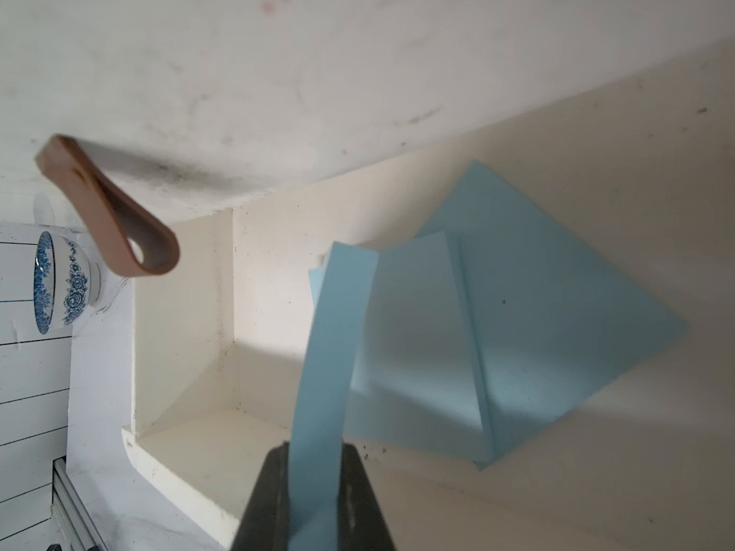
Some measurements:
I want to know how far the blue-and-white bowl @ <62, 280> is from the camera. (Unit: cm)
35.9 cm
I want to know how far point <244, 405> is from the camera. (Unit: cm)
22.6 cm
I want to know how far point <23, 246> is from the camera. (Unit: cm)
47.1 cm
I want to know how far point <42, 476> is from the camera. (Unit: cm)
53.3 cm
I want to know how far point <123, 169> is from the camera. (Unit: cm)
7.8 cm
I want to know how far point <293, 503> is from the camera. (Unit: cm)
8.1 cm
